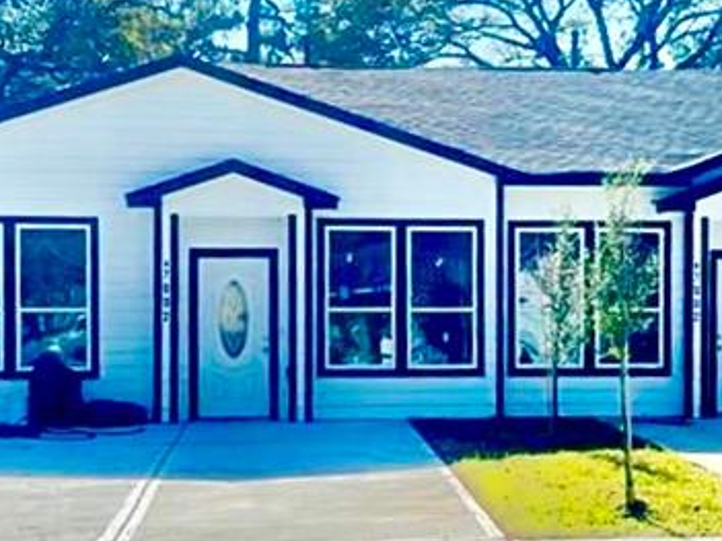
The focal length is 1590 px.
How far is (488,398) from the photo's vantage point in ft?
65.3

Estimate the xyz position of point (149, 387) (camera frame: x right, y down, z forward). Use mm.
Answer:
(-2593, 1435, 19625)

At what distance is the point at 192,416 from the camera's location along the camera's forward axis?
1969 cm

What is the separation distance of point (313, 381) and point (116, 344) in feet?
8.08

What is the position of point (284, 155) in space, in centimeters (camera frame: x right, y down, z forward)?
(-95, -145, 1991)

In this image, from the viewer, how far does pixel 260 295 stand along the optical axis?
1981 cm

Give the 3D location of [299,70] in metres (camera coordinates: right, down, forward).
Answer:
(-0.98, -3.20, 25.42)

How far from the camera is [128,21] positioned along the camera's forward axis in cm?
3793

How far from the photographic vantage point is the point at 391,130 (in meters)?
19.8

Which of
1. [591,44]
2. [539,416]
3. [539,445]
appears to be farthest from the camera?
[591,44]

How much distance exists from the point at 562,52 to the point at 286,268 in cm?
2204

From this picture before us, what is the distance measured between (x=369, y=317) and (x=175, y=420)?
8.84 feet

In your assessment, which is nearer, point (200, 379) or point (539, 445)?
point (539, 445)

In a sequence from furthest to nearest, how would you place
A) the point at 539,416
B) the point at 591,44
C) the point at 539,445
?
the point at 591,44 → the point at 539,416 → the point at 539,445

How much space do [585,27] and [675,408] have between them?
22.3 metres

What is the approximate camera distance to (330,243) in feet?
65.0

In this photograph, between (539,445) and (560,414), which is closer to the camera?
(539,445)

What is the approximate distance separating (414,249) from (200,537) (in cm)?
926

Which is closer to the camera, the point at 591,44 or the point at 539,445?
the point at 539,445

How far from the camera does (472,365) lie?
19878 mm

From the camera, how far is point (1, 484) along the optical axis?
14168 mm

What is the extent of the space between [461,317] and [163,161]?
419 cm

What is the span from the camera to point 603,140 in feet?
70.6
